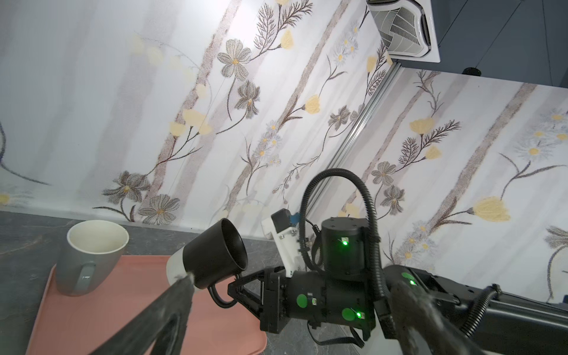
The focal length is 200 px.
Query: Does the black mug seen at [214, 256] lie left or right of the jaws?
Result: I'd say left.
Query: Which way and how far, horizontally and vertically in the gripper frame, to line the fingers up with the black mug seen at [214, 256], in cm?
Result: The gripper should go 11.0 cm left and 14.2 cm down.
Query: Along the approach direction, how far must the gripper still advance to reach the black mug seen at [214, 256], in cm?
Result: Approx. 14.9 cm.
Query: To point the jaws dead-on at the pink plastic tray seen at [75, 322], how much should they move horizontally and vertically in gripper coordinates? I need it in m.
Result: You'd move 0.339 m left and 0.248 m down.
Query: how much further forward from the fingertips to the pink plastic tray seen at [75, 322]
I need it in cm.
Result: That'd be 12.6 cm.
